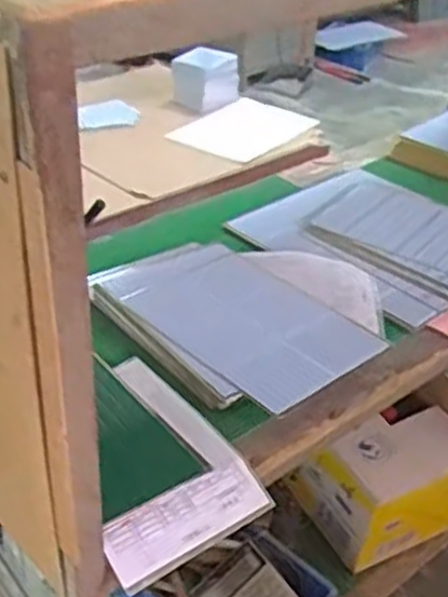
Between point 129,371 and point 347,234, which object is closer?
point 129,371

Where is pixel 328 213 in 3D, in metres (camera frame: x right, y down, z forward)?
(0.204, -0.167, 1.548)

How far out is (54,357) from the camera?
0.674 meters

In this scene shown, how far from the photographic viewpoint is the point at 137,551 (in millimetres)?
878

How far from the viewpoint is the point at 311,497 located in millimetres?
1654

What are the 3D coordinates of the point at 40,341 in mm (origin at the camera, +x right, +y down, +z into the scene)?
(-159, 37, 672)

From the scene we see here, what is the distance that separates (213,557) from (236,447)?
507 millimetres

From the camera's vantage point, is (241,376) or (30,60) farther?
(241,376)

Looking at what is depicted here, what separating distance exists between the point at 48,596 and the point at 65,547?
802mm

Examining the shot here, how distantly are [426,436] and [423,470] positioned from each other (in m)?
0.087

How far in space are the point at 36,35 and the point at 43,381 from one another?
298 millimetres

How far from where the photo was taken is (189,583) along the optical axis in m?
1.438

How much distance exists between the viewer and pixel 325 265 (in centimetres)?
131.8

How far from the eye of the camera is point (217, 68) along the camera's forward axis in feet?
6.328

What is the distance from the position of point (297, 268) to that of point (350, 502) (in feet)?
1.597

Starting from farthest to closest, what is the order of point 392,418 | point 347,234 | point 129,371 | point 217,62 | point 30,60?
point 217,62, point 392,418, point 347,234, point 129,371, point 30,60

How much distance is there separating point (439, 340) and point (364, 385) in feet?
0.540

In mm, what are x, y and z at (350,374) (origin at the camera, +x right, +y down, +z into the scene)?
(184, 110, 1148)

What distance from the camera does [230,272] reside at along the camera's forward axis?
131.2 centimetres

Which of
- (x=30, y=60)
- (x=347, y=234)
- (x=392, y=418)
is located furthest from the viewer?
(x=392, y=418)

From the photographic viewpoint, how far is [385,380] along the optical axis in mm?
1175

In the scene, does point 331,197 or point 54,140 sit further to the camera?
point 331,197

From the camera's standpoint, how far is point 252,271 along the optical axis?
1326mm
